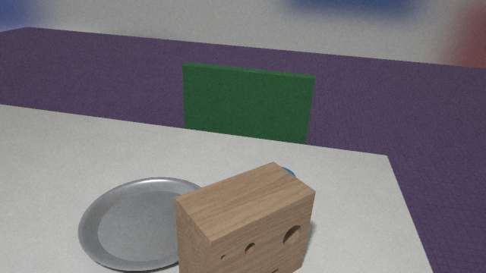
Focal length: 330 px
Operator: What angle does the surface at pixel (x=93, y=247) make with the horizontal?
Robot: 20°.
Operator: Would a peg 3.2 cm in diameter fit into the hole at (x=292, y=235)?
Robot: No.
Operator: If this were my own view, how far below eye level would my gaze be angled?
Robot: 28°.
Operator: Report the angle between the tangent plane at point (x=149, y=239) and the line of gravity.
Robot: 90°.
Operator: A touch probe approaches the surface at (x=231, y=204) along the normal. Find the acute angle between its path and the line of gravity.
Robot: 0°.
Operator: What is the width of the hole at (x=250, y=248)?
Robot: 1.1 cm.
